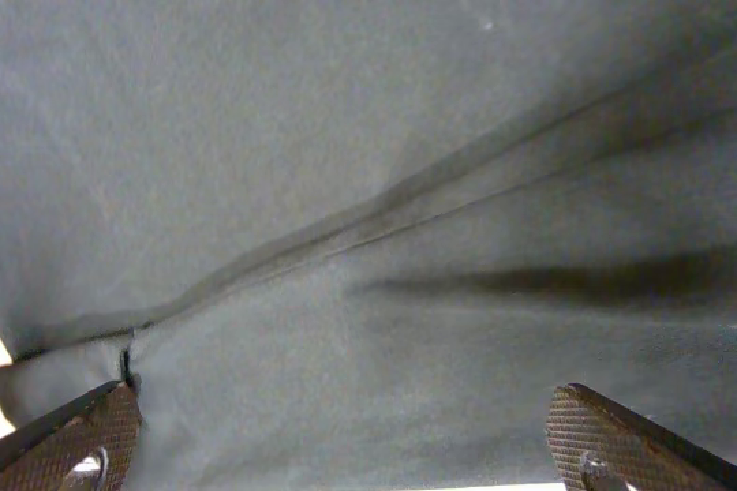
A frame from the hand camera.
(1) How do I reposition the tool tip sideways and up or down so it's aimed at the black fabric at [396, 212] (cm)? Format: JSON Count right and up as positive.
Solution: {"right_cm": 2.2, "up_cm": 0.7}
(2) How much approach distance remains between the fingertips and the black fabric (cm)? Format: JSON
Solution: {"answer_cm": 10.2}
